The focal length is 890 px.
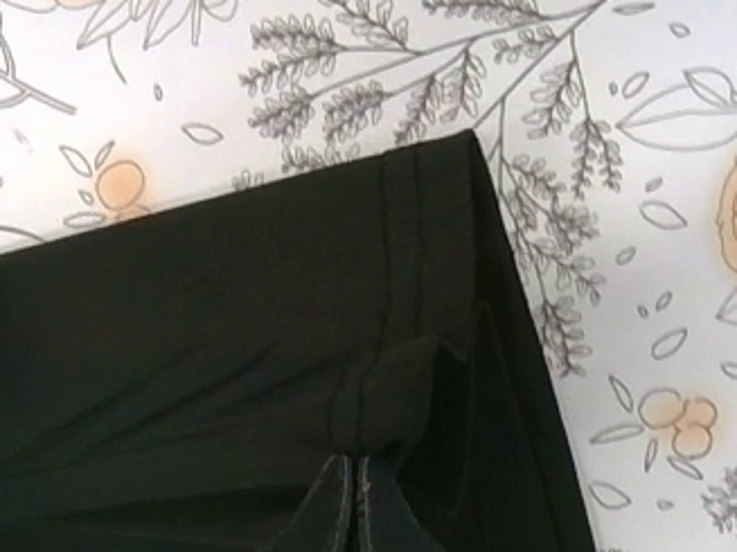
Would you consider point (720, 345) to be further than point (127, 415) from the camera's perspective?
No

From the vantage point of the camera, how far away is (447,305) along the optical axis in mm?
198

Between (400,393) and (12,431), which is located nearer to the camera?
(400,393)

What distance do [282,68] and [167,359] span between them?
0.240 feet

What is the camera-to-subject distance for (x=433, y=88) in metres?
0.203

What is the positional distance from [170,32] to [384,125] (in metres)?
0.056

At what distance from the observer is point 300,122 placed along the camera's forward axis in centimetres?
20.8

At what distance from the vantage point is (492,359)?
0.196m

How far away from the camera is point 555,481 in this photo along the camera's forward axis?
0.637 ft

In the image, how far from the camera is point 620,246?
7.65 inches

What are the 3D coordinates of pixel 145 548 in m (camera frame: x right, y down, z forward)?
(-0.054, 0.066, 0.210)

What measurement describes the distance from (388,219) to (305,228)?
2.0 cm

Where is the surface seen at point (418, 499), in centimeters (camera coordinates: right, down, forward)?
(1.1, 5.0, 19.5)

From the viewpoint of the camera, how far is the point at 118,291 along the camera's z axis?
0.215 metres

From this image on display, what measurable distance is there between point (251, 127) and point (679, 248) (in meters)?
0.100

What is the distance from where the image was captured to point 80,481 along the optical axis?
21.4 centimetres

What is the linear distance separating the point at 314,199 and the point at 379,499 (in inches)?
3.89

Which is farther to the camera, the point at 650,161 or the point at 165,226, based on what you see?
the point at 165,226

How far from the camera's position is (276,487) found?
203 millimetres

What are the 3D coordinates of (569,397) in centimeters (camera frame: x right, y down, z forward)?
(4.5, 2.7, 19.6)

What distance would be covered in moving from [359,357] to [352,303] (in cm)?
1.2
